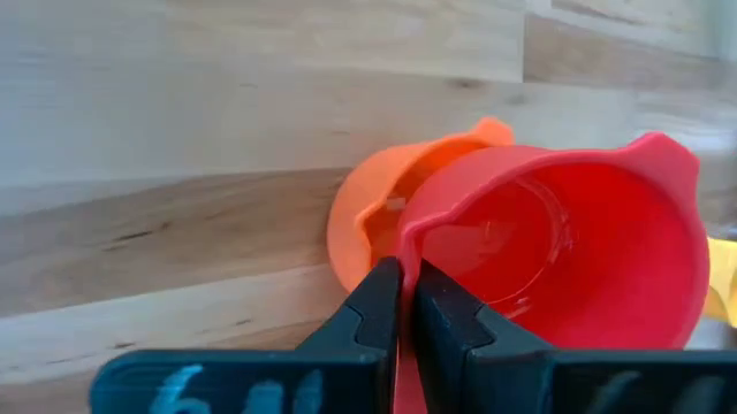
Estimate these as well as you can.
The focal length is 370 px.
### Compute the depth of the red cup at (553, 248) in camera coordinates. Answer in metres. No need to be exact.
0.14m

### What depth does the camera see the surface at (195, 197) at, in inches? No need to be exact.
6in

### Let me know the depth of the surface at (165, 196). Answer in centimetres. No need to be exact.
14cm

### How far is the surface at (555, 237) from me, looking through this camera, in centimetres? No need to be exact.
14cm

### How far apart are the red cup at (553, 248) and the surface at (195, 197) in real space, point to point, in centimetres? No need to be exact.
14cm

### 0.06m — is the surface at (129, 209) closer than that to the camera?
Nope

